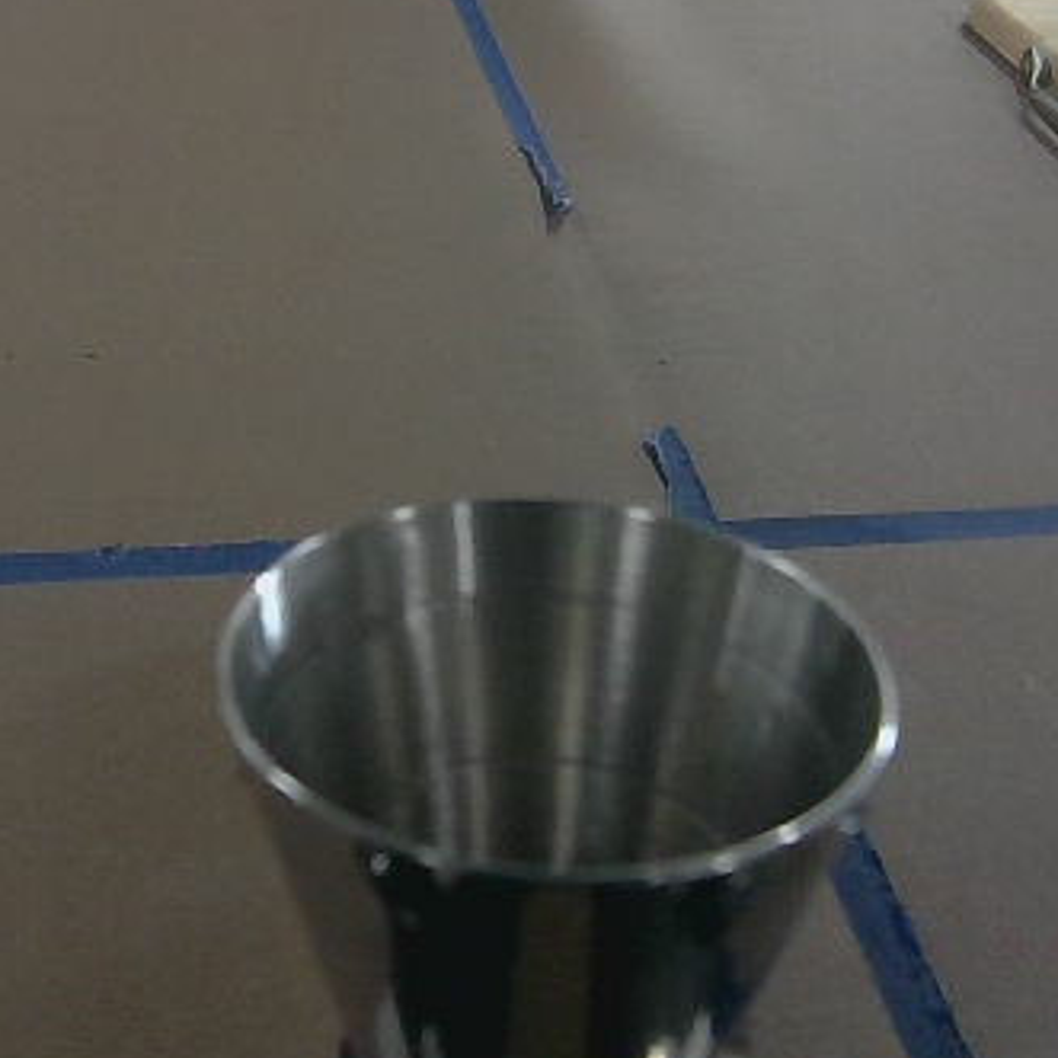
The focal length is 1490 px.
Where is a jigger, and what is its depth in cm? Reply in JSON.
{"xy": [557, 775], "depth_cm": 22.2}
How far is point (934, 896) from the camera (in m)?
0.266
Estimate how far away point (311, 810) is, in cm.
17.5
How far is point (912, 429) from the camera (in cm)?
38.6
